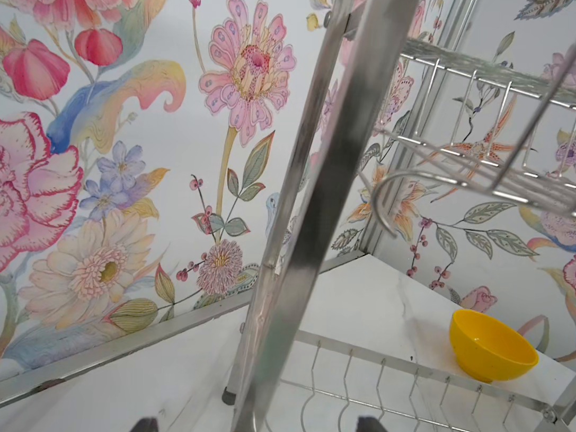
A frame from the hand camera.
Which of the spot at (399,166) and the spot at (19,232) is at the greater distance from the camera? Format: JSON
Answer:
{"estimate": "spot at (399,166)"}
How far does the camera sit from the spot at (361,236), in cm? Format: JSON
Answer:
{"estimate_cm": 88.2}
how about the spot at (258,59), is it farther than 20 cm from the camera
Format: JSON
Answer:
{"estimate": true}
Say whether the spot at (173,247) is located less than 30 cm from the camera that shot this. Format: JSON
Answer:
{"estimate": false}
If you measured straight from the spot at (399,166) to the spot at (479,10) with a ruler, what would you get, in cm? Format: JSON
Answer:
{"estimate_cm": 30.2}
